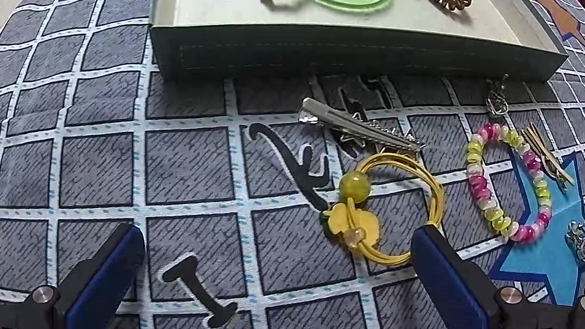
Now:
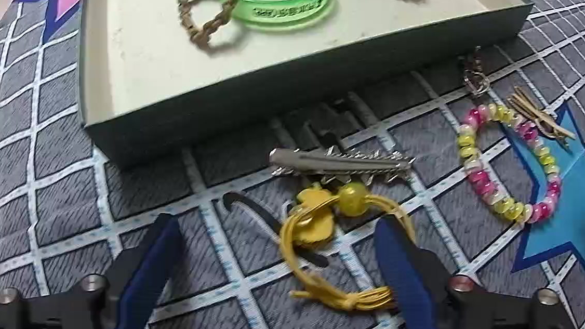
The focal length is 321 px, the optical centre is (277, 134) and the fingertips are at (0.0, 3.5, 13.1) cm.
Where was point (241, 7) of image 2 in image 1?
out of view
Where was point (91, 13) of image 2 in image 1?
out of view
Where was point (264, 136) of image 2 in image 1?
[300, 88]
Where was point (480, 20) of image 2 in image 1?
[514, 51]
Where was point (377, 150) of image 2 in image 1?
[394, 129]
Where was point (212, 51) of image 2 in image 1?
[274, 8]
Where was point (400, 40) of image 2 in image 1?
[438, 45]
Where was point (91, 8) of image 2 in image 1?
out of view
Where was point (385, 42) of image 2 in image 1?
[427, 39]
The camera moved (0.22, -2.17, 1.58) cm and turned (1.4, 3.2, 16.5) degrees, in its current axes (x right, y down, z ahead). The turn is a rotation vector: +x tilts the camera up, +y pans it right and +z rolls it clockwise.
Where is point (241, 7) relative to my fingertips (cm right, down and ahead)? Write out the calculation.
Same point in image 1: out of view, so can't triangulate
Depth by eye ≈ 17.9 cm
Right of the camera ≈ -2.1 cm
Down from the camera ≈ -7.5 cm
From the fingertips = (right, down, depth) - fingertips = (-2.1, -7.5, 17.9) - (0.0, 3.5, 13.1) = (-2.1, -11.0, 4.8) cm
Is that point where the fingertips would close? no
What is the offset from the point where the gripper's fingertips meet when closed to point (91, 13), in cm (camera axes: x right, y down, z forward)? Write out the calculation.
Same point in image 1: out of view, so can't triangulate
Depth by eye ≈ 16.5 cm
Right of the camera ≈ -11.5 cm
Down from the camera ≈ -7.5 cm
From the fingertips = (right, down, depth) - fingertips = (-11.5, -7.5, 16.5) - (0.0, 3.5, 13.1) = (-11.5, -11.0, 3.4) cm
Is that point where the fingertips would close? no
